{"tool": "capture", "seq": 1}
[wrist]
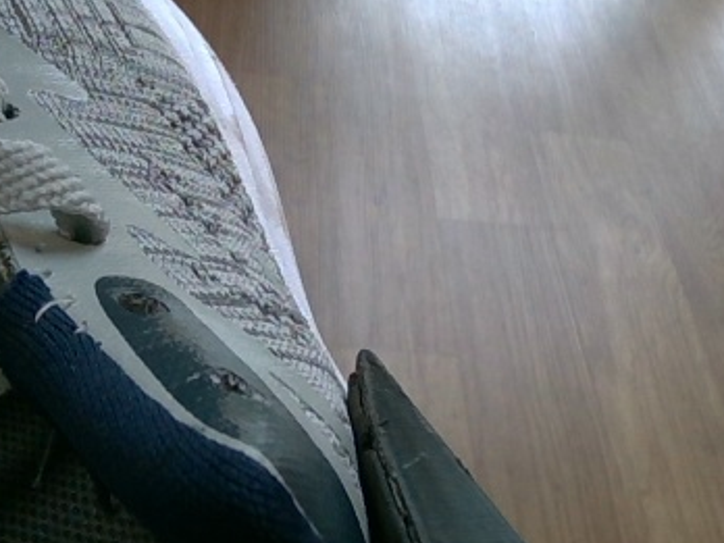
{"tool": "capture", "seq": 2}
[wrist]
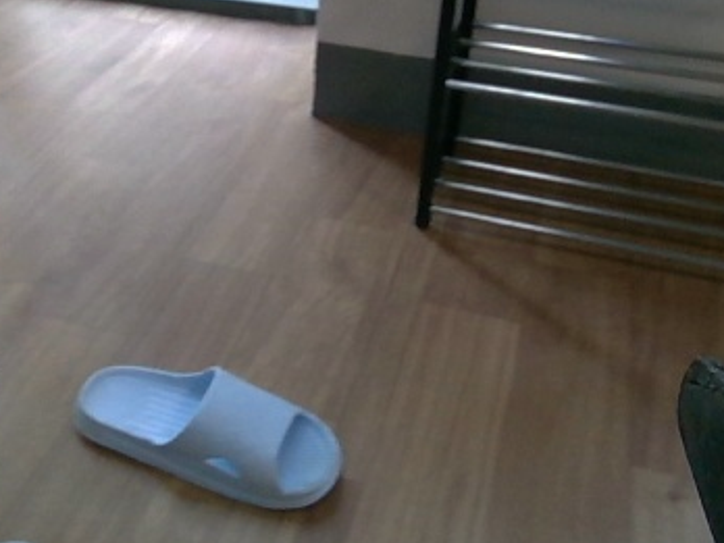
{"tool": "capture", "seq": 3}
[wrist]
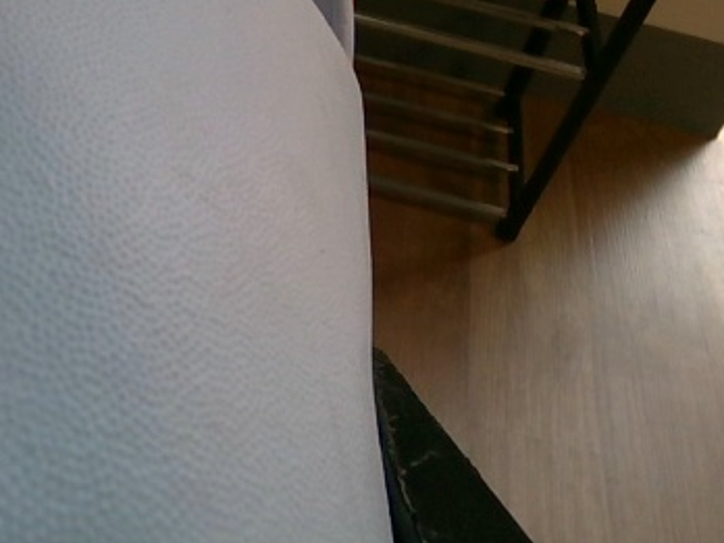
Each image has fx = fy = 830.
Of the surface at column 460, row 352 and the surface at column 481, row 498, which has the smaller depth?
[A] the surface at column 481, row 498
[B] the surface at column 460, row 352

[A]

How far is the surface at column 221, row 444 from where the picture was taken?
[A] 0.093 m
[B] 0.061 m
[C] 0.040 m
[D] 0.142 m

[B]

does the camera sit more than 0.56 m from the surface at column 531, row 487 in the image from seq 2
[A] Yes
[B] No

[A]

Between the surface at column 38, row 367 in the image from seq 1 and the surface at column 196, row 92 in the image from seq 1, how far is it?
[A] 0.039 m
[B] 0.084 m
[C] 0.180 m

[B]

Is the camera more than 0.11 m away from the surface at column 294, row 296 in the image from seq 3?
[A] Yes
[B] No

[B]

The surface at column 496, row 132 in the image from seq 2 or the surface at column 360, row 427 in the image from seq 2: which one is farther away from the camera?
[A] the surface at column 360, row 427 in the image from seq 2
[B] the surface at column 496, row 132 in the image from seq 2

[B]

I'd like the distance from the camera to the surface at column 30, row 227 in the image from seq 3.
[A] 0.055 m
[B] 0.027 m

[A]

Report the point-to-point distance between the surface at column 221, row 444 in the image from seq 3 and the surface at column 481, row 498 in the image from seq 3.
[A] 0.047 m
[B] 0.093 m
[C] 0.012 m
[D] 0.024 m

[D]

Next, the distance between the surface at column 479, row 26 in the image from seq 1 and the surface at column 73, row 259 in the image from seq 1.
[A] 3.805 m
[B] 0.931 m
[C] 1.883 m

[B]

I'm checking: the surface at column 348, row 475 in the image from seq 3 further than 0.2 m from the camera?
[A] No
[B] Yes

[A]

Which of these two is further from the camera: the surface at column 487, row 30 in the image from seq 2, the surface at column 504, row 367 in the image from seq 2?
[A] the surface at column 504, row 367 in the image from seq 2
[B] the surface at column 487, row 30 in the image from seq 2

[B]

